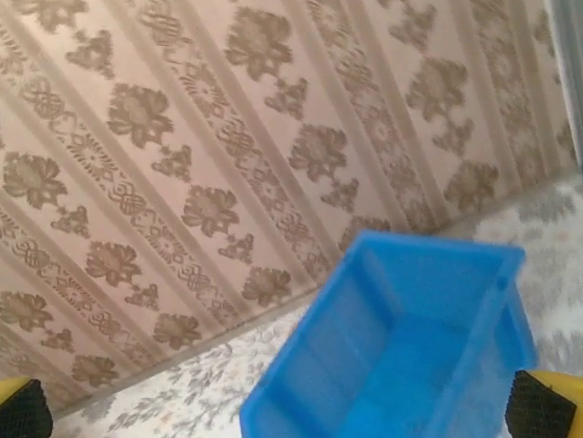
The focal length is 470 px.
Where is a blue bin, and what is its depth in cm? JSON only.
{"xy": [377, 409], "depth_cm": 43.3}
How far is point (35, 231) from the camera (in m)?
0.54
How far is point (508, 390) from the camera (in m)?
0.38
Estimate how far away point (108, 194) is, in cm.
52.3
